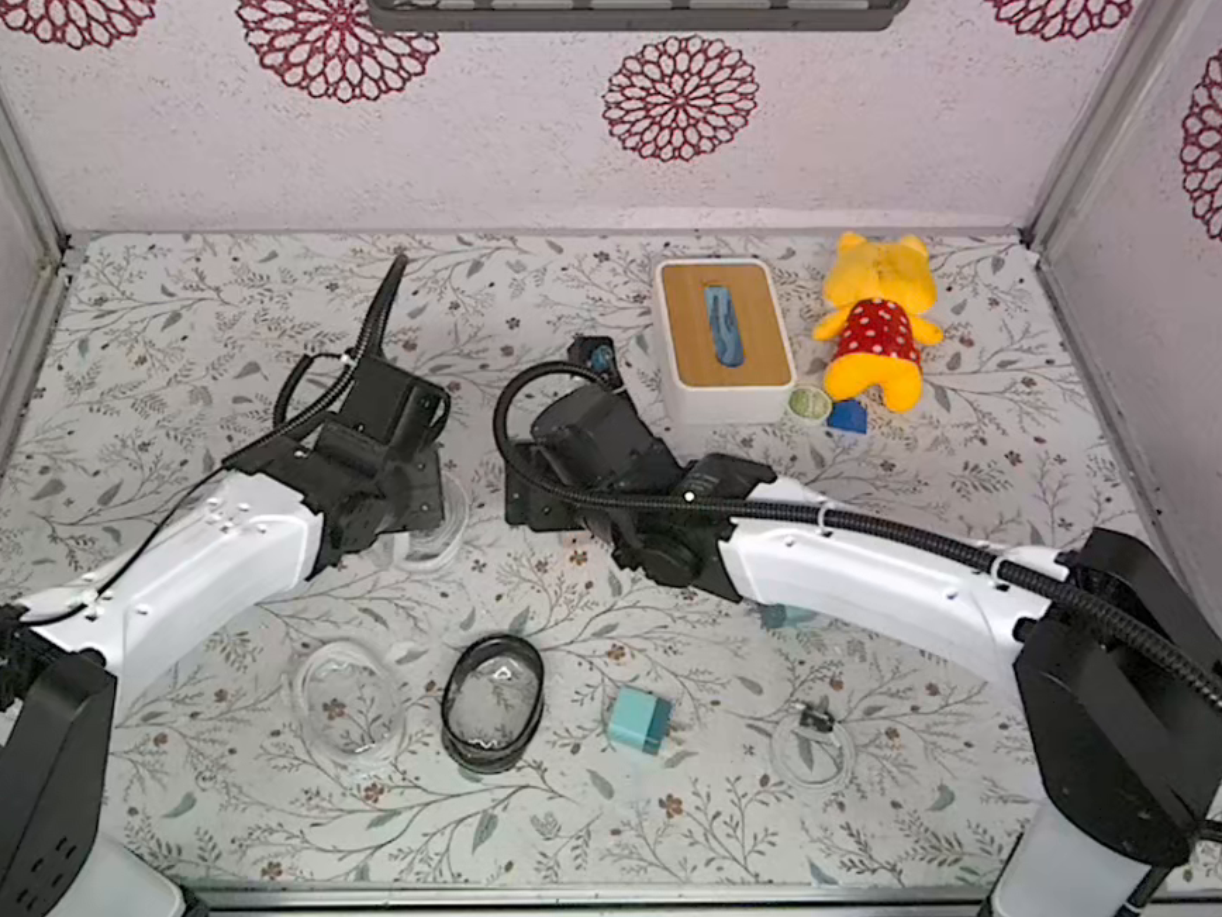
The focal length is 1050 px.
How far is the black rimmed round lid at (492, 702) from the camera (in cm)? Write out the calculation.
Real size ≈ 11.0 cm
Opposite edges: (492, 633), (492, 772)
Apparent size = 772 − 633 = 139 px
Distance from the camera = focal length × real size ÷ apparent size = 1050 × 11.0 ÷ 139 = 83.1 cm
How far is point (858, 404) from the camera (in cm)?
108.6
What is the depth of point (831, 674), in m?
0.90
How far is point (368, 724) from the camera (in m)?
0.88
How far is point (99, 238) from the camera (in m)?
1.24
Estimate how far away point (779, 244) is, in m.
1.24
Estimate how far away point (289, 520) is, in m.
0.60
